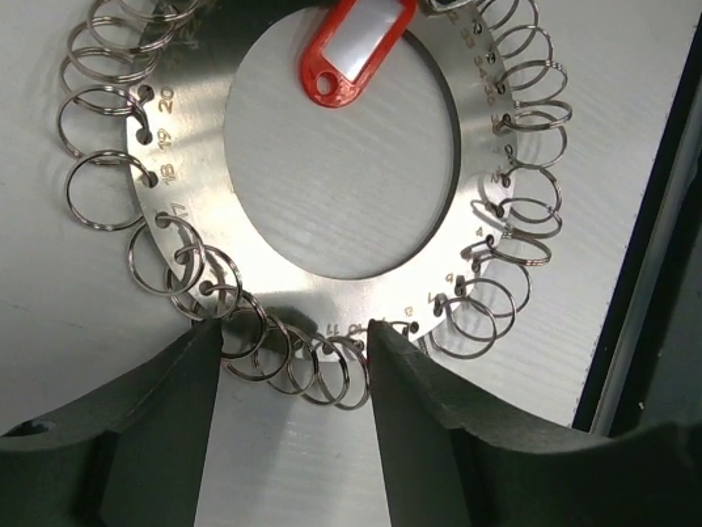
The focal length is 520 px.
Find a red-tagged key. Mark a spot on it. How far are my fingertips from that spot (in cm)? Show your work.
Where the fingertips would meet: pixel (290, 331), depth ≈ 14.9 cm
Red-tagged key: pixel (362, 28), depth ≈ 15.5 cm
Ahead = object depth − fingertip depth = 15.5 − 14.9 = 0.6 cm
Right of the fingertips ≈ 2.1 cm
Down from the fingertips ≈ -9.1 cm
Distance = √(ahead² + right² + down²) = √(0.6² + 2.1² + (-9.1)²) = 9.4 cm
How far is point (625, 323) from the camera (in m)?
0.219
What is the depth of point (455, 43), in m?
0.173
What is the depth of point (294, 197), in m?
0.157
